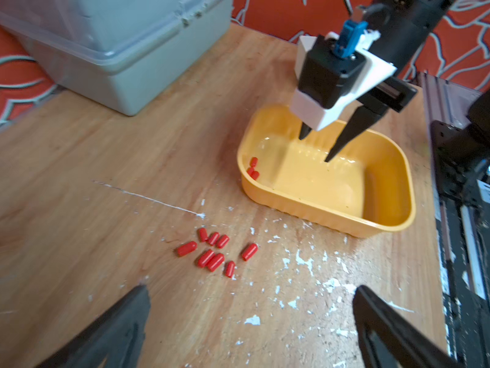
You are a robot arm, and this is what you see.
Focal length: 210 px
Measure the gap from the fingertips to the storage box at column 114, row 49.
(1) 13.6 inches (2) 2.2 inches (3) 4.1 inches (4) 7.5 inches
Answer:
(1)
